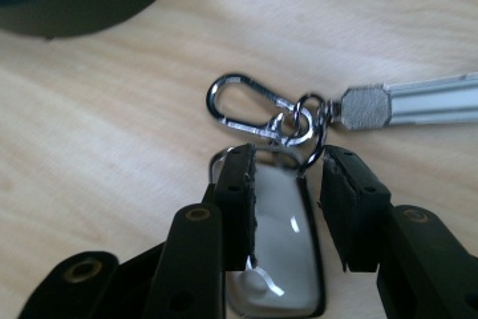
Quick check: width of the grey carabiner clip at pixel [268, 130]? 0.7 in
What is the length of the grey carabiner clip at pixel [268, 130] at its widest or tallest, whichever is longer? 1.8 in
What is the distance between the camera and the grey carabiner clip at pixel [268, 130]? 4.7 in
